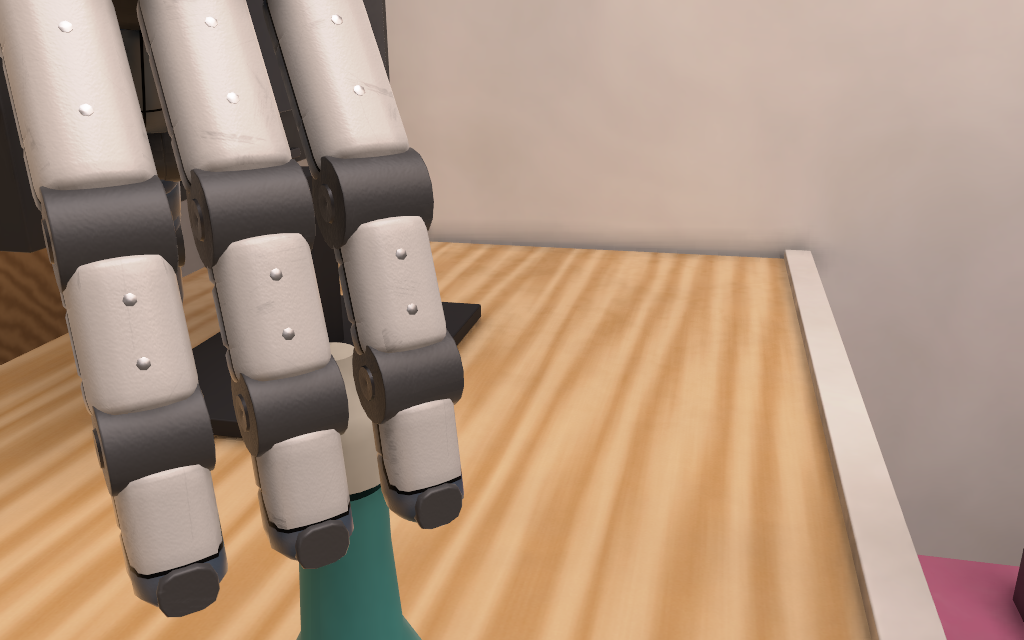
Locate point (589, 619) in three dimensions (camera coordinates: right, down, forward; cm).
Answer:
(5.0, 19.5, 56.2)

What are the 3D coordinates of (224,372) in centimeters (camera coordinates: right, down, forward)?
(-30.3, 5.5, 91.0)

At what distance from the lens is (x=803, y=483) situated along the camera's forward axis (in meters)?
0.721

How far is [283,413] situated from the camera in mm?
145

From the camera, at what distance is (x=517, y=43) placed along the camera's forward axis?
1.383 meters

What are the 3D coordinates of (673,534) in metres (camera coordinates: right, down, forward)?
(0.122, 0.162, 0.653)

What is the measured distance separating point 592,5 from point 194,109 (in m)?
1.288

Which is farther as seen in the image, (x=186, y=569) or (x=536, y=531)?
(x=536, y=531)

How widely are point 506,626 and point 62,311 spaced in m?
1.174

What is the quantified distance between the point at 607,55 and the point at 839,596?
0.985 meters

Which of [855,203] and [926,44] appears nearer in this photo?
[926,44]

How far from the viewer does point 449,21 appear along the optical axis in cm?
139.6

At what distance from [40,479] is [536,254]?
0.852 metres

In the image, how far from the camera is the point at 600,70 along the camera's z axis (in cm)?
136.7

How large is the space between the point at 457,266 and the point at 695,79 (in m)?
0.470

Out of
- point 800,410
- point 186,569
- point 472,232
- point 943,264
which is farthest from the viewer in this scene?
point 472,232

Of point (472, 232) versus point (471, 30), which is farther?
point (472, 232)

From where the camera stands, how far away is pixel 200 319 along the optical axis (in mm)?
1134

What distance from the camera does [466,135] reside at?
145.1cm

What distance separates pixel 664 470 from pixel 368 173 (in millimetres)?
630

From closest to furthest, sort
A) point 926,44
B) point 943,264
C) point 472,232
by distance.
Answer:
point 926,44
point 943,264
point 472,232

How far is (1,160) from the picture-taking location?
576 millimetres

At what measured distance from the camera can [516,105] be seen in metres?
1.415
